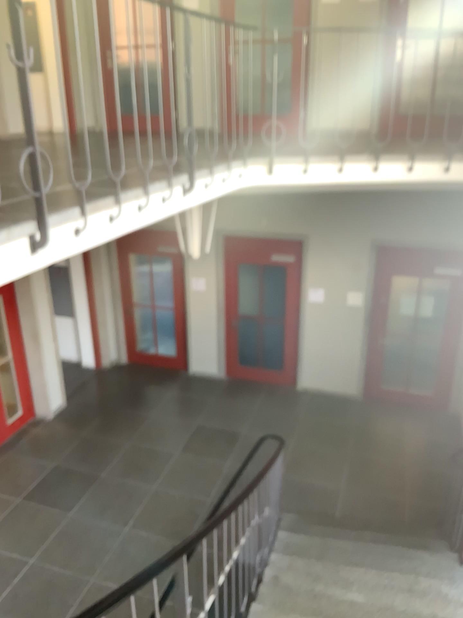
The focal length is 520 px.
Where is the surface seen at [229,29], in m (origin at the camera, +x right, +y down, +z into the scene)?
(-0.02, -1.84, 3.47)

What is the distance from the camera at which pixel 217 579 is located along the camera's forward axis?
2.45m

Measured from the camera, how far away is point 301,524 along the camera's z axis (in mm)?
4965

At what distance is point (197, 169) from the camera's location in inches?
145

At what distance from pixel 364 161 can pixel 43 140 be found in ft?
9.62

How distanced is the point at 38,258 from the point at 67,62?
784 millimetres

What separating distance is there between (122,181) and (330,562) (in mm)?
3290

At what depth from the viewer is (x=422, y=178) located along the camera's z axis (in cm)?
436

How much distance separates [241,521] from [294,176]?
2.63 metres

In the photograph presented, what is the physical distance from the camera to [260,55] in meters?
3.83

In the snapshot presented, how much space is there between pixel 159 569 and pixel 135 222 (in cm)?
172

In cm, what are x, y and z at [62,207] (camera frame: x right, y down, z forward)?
(-76, -45, 236)

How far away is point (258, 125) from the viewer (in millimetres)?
3988

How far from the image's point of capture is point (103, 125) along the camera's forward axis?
2.38 m

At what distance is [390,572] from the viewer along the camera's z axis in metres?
4.07

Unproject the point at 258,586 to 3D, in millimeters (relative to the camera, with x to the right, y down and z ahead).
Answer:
(175, 1914, 3596)

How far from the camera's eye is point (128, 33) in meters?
2.46
